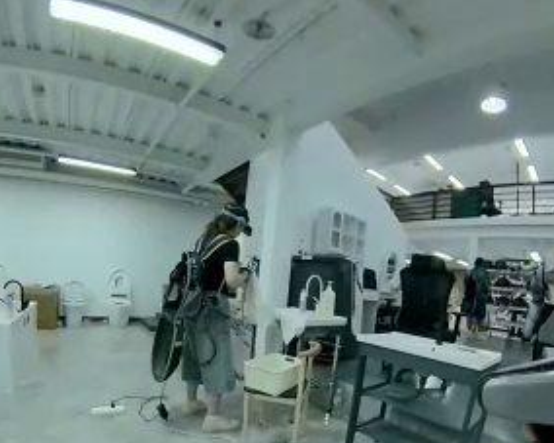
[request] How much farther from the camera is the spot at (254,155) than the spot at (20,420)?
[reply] around 265 cm
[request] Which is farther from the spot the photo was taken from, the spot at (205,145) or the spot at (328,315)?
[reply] the spot at (205,145)
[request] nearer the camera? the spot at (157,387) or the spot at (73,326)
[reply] the spot at (157,387)
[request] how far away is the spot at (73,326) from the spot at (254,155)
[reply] around 393 cm
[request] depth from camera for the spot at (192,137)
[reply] around 407 cm
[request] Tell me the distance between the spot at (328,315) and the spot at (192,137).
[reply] around 309 cm
